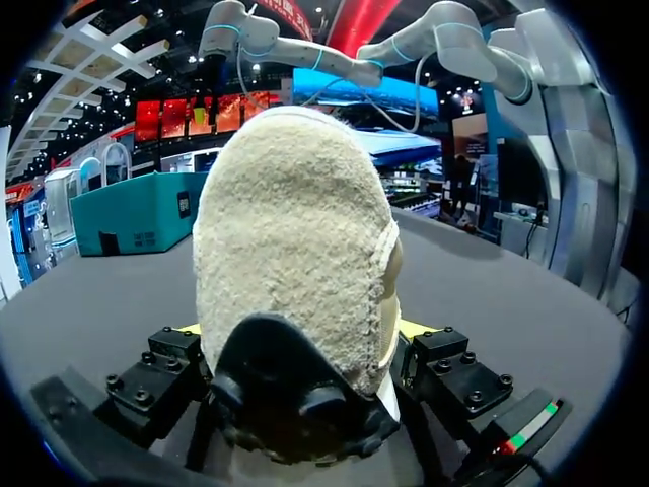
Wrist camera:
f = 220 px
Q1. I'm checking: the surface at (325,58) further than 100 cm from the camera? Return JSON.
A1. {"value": false}

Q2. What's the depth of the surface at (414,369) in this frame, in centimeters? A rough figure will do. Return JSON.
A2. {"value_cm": 7}

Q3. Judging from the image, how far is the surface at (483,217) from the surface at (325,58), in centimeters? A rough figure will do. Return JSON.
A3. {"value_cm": 263}

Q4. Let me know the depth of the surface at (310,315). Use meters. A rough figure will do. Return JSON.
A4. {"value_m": 0.05}

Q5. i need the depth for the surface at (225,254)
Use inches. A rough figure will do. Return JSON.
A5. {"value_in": 2}

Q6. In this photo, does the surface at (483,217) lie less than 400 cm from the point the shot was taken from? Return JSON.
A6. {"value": true}

